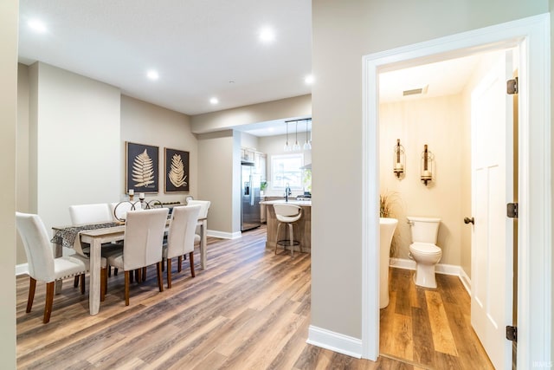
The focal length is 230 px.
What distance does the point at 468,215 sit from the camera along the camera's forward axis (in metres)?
2.82

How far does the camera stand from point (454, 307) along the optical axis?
2.37 meters

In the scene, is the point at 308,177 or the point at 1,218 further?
the point at 308,177

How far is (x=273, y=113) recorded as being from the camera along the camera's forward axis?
4.68 m

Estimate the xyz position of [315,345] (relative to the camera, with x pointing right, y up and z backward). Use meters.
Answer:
(0.30, -1.26, -1.80)

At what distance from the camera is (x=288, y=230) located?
4645 millimetres

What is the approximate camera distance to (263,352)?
68.4 inches

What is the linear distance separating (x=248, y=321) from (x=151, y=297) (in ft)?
4.14

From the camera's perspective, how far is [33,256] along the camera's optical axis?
7.03ft

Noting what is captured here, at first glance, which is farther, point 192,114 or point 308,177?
point 308,177

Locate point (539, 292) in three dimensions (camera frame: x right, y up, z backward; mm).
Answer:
(1445, -590, -1256)

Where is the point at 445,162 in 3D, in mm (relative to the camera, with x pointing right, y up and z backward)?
(2460, 329, -3336)

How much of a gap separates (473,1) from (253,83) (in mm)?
2995

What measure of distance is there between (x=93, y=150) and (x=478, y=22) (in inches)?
189

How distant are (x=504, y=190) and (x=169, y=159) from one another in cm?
538

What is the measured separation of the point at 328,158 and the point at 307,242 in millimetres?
2880

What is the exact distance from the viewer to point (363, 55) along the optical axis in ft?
5.52

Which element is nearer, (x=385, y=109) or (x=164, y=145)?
(x=385, y=109)

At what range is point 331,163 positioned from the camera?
70.7 inches

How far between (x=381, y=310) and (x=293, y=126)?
5141 millimetres

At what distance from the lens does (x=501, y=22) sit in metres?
1.33

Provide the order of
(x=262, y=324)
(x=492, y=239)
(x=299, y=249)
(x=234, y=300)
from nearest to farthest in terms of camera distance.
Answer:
(x=492, y=239) < (x=262, y=324) < (x=234, y=300) < (x=299, y=249)

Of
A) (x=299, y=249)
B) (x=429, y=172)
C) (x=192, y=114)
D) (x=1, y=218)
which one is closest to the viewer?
(x=1, y=218)
